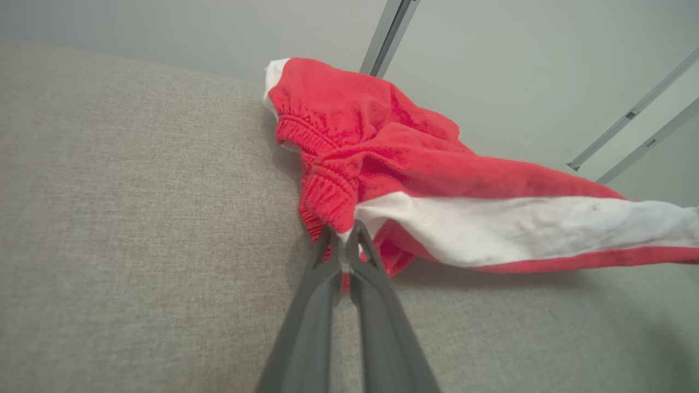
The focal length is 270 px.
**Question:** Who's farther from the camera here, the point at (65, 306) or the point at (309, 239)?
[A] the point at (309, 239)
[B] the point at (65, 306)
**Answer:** A

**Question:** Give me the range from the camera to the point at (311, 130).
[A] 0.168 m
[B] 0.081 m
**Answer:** A

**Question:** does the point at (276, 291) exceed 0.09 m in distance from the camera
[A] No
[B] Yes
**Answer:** B

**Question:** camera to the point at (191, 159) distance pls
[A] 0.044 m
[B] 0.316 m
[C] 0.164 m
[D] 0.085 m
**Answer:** C

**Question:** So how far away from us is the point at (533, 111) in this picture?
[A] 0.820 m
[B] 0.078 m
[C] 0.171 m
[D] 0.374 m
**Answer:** A

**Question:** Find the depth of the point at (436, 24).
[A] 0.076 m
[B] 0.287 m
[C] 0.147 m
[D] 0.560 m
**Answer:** D

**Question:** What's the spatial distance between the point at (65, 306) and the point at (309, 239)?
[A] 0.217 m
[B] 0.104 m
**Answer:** B

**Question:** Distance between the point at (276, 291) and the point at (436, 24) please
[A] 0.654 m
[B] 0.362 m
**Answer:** A

